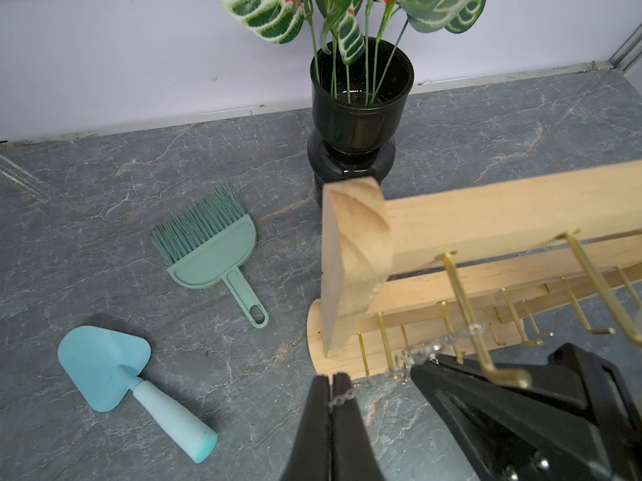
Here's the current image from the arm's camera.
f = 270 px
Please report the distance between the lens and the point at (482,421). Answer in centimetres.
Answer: Approx. 14.3 centimetres.
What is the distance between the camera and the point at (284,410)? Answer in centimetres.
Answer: Approx. 29.4 centimetres.
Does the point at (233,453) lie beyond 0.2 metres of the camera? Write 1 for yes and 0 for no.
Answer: 1
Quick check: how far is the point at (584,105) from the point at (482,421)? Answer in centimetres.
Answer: Approx. 60.0 centimetres.
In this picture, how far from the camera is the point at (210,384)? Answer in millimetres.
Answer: Approx. 304 millimetres.
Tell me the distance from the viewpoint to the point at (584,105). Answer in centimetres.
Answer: Approx. 47.5 centimetres.
